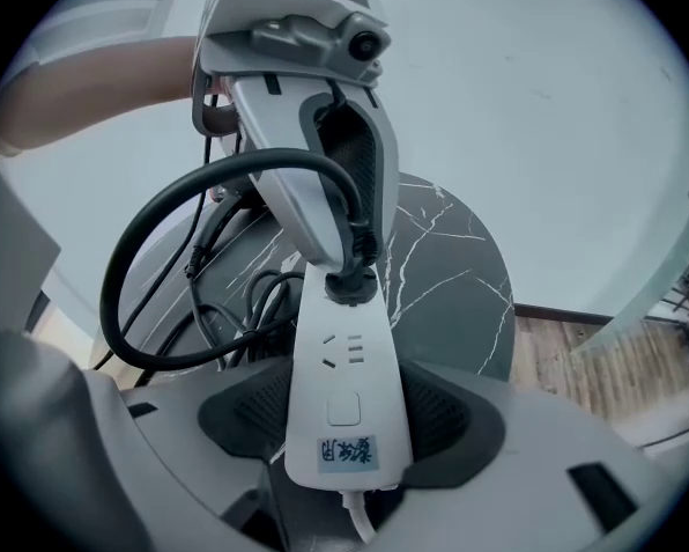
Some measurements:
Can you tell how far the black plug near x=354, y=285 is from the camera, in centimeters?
10.5 cm.
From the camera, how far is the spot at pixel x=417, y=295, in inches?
5.5 in.
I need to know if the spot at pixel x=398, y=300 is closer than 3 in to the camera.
Nope.
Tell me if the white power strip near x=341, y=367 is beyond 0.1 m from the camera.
Nope.
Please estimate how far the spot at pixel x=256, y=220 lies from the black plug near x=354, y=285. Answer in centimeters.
25.8 cm.
